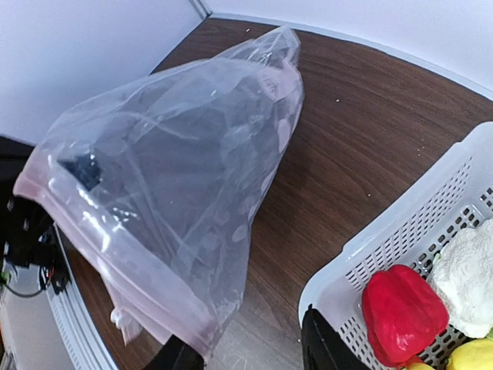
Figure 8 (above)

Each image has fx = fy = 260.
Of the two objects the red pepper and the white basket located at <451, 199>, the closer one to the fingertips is the red pepper.
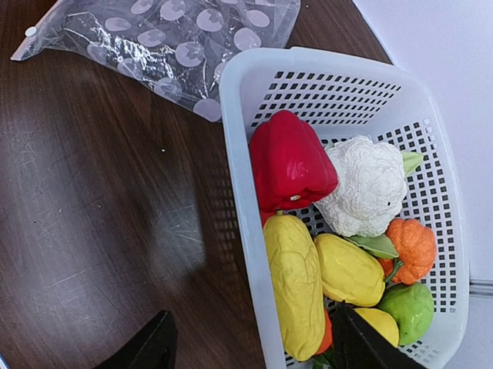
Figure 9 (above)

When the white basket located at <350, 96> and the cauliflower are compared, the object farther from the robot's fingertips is the white basket.
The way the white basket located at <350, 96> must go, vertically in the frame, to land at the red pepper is down.
